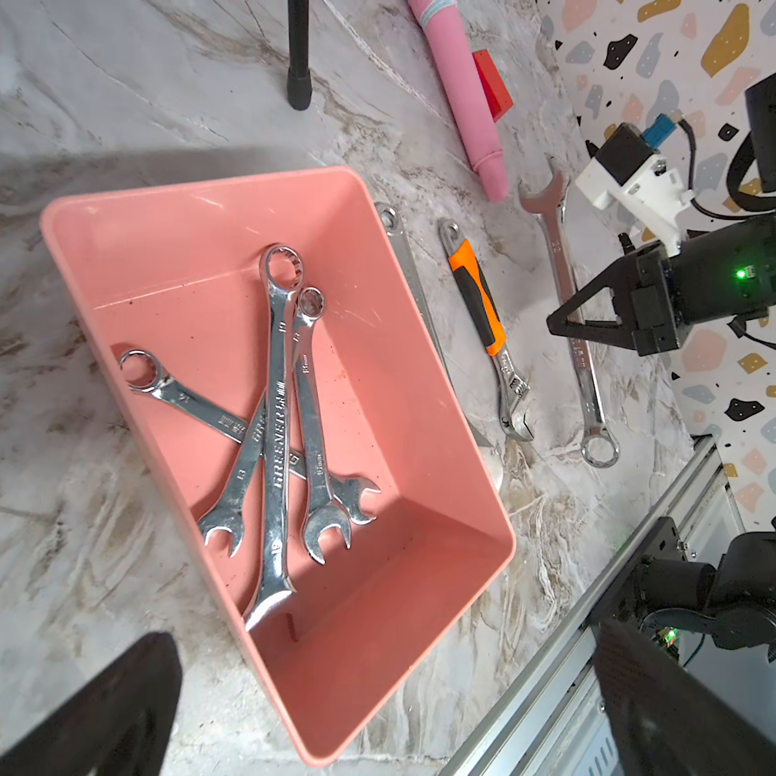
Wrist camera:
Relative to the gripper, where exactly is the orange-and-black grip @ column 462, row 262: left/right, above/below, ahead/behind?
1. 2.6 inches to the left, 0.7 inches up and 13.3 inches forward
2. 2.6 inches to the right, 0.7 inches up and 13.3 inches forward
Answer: 2
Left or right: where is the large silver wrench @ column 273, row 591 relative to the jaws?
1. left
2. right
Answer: 1
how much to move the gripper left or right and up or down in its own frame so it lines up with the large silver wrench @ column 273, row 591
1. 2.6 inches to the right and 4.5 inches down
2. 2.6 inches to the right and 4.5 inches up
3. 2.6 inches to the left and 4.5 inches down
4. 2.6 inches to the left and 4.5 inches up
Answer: 3
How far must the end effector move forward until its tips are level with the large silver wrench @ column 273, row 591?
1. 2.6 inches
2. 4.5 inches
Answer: 2
